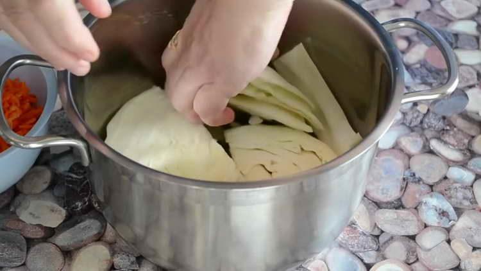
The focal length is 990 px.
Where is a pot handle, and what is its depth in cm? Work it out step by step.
Pixel: (443, 51)
Endpoints: (412, 18), (444, 96)
Apparent size = sqrt((444 - 412)**2 + (96 - 18)**2) = 84 px
Physical size ~ 6.2 cm
Distance from the camera = focal length * physical size / apparent size = 990 * 6.2 / 84 = 73.1 cm
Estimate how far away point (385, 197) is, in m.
0.808
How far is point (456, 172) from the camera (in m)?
0.826
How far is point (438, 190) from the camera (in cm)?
81.3
